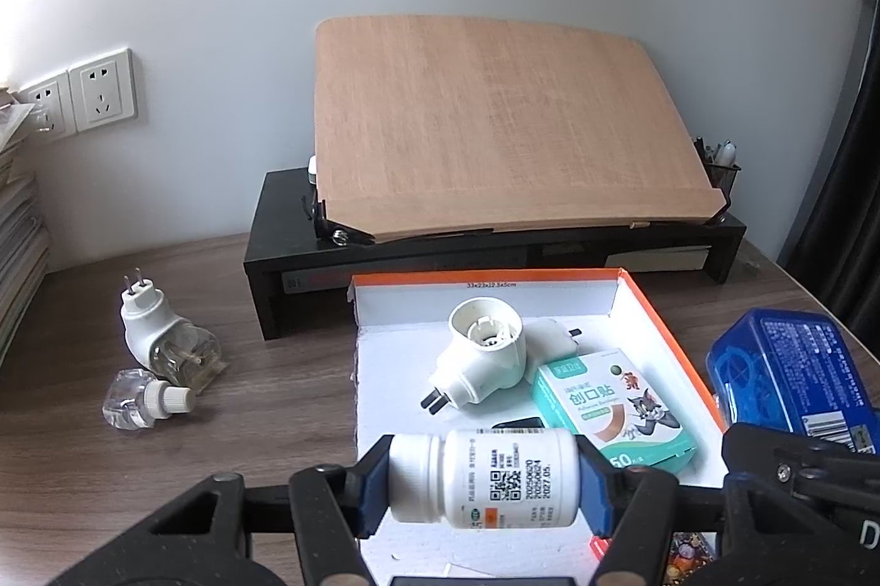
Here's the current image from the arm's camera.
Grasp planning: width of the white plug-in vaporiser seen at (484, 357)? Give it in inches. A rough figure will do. 2
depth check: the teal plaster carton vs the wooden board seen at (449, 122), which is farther wooden board
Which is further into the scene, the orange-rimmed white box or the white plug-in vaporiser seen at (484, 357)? orange-rimmed white box
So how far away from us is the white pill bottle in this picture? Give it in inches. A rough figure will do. 5
